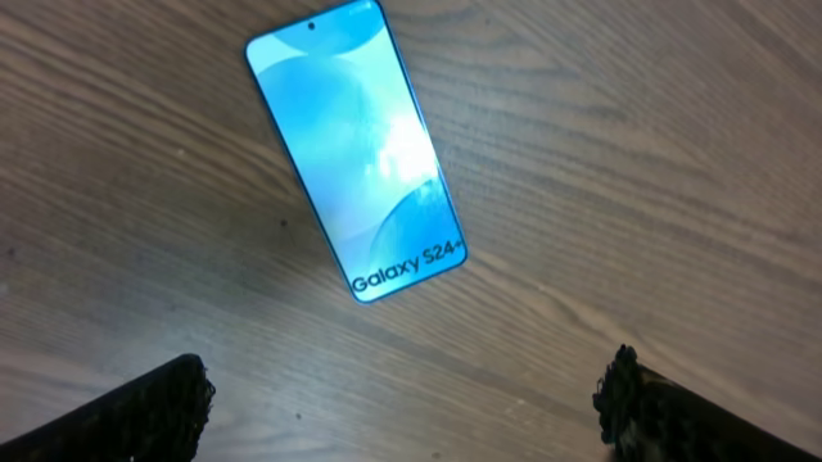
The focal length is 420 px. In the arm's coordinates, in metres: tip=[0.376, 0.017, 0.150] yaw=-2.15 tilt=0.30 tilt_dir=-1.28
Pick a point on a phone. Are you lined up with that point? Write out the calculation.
Phone: at (326, 64)
Going straight down, the gripper lands at: (358, 232)
Gap right in the picture: about -0.014 m
Gap up in the picture: about 0.090 m
Picture right, in the arm's axes = (cos(yaw), sin(yaw)) = (cos(-2.15), sin(-2.15)) = (-0.547, -0.837)
Picture up, in the arm's axes = (-sin(yaw), cos(yaw)) = (0.837, -0.547)
Move = gap right * picture right + gap up * picture up = -0.014 * (-0.547, -0.837) + 0.090 * (0.837, -0.547) = (0.083, -0.038) m
New position = tip + move = (0.376, 0.017) + (0.083, -0.038) = (0.459, -0.021) m
Length of the move = sqrt(0.083^2 + (-0.038)^2) = 0.091 m
Lined up (within 0.02 m)? 0.091 >= 0.02, so no
